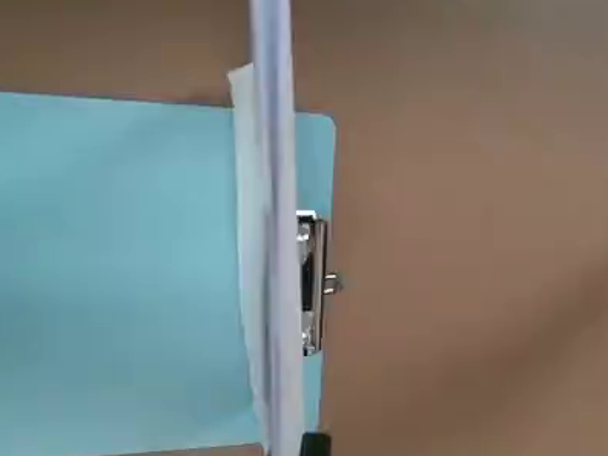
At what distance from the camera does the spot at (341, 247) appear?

15.6 in.

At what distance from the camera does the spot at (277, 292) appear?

3.6 in.

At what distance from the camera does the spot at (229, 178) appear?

14.6 in.

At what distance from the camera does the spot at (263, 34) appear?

4.6 in.

